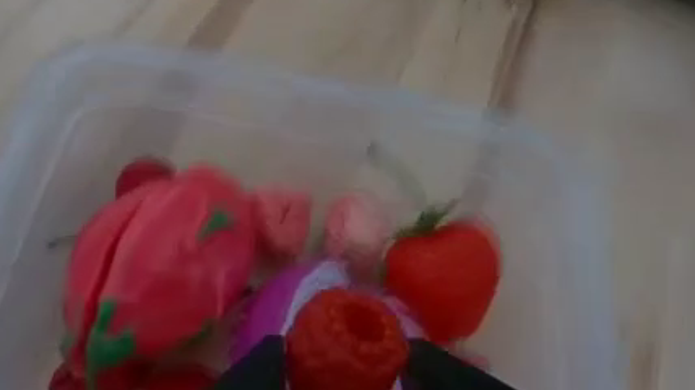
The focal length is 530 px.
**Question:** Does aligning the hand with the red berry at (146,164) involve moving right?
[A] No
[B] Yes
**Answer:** A

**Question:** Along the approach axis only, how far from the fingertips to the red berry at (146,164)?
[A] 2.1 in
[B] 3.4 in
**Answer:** B

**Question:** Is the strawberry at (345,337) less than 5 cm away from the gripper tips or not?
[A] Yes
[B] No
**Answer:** A

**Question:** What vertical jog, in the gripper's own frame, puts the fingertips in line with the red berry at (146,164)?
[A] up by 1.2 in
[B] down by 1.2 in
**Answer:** A

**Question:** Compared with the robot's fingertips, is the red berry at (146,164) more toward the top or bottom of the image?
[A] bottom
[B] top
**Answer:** B

